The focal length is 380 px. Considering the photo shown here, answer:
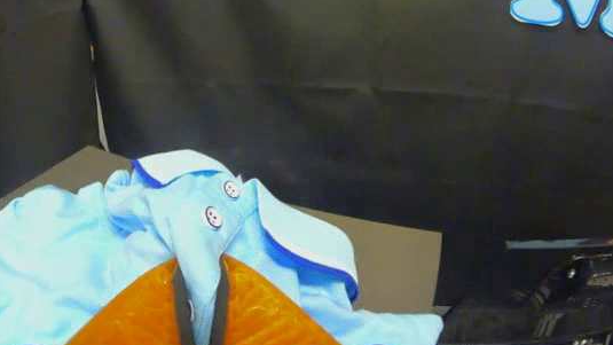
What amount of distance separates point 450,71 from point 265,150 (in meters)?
0.449

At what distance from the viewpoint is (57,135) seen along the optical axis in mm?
648

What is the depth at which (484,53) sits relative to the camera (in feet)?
2.107

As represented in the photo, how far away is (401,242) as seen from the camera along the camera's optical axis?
0.290 metres

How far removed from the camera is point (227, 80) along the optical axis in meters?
0.758

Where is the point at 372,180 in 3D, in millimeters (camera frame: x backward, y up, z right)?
(-850, -24, 153)

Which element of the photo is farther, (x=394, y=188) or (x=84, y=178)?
(x=394, y=188)

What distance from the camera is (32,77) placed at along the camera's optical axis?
1.806 feet

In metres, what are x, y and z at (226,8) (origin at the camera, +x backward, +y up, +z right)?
(-0.673, 0.376, -0.149)

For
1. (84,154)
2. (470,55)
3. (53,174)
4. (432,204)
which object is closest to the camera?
(53,174)

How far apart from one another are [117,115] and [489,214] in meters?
0.907

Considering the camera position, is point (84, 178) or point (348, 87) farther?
point (348, 87)

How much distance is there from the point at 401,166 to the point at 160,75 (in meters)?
0.570

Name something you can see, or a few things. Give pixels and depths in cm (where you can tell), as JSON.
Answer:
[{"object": "dark grey flat board", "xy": [394, 257], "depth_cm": 27.6}, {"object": "dark top-loading washing machine", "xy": [555, 326]}]

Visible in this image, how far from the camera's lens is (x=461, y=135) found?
0.744 m

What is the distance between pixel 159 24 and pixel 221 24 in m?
0.130

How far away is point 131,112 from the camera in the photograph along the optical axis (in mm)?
754

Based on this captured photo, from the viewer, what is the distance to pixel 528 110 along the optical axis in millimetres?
668
